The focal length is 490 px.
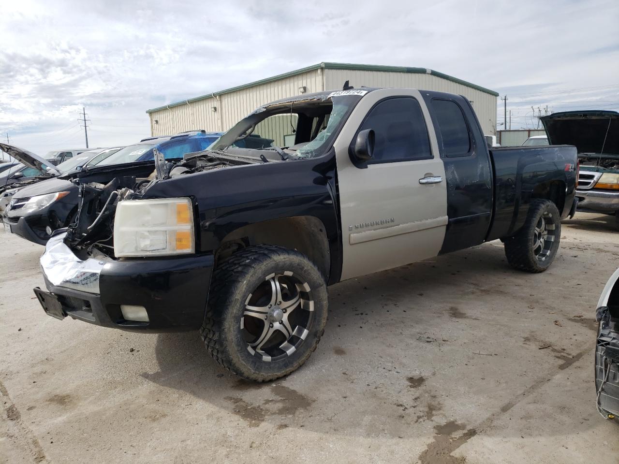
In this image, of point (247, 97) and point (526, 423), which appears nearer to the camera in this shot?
point (526, 423)

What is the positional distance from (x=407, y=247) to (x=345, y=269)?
0.64 m

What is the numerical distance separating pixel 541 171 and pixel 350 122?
262 cm

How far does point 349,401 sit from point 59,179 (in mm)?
5139

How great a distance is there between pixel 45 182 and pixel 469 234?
553cm

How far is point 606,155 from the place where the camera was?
9047 mm

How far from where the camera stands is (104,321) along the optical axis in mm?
2711

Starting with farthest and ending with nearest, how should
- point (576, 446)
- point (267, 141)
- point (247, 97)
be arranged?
1. point (247, 97)
2. point (267, 141)
3. point (576, 446)

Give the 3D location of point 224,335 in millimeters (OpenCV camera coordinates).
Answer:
(-479, 580, 2738)

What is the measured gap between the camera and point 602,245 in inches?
276

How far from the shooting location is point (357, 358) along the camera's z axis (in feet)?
10.9

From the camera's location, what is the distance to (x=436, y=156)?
13.0 feet

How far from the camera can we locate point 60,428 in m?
2.58

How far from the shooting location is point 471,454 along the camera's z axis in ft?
7.41

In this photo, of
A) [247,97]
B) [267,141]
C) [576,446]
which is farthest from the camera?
[247,97]

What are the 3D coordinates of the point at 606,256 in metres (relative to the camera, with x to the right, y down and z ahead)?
(3.78, 0.32, 6.21)

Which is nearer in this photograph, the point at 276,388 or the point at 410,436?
the point at 410,436

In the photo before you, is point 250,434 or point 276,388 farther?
point 276,388

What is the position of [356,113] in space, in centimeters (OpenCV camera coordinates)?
(34, -86, 352)

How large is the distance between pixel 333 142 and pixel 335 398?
1.67 metres

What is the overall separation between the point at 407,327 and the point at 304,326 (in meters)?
1.09

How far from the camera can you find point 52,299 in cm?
300

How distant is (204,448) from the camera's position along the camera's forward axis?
238 cm
